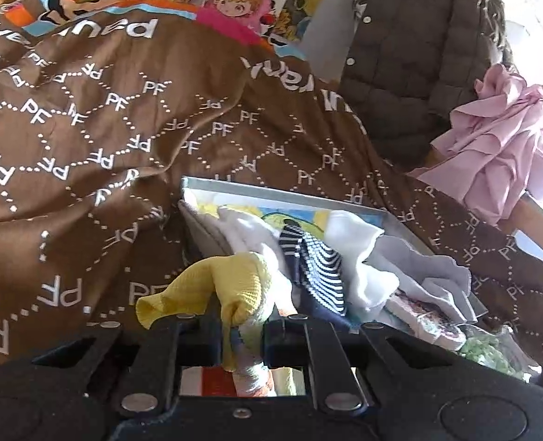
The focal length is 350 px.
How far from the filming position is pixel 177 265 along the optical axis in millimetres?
293

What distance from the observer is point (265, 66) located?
0.650 m

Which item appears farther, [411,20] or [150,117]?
[411,20]

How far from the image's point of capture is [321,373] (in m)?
0.070

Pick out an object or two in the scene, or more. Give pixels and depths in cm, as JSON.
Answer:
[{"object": "brown patterned bedspread", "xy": [29, 178], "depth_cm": 24.0}, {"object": "yellow-cuffed striped terry sock", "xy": [238, 294], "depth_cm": 11.4}]

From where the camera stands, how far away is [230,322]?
111 mm

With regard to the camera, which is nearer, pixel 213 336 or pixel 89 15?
pixel 213 336

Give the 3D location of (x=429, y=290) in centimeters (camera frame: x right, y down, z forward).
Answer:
(15.9, 7.0, 31.8)

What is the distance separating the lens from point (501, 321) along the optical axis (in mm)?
418

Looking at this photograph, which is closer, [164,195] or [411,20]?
[164,195]

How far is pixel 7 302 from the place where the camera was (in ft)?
0.481

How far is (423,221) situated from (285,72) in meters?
0.398

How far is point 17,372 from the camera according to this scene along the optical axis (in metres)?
0.056

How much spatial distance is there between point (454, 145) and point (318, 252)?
537 millimetres

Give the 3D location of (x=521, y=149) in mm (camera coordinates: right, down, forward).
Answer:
(525, -145, 572)

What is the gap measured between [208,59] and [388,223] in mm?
428

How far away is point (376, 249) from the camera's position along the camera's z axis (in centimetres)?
35.6

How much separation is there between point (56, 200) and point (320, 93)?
1.899ft
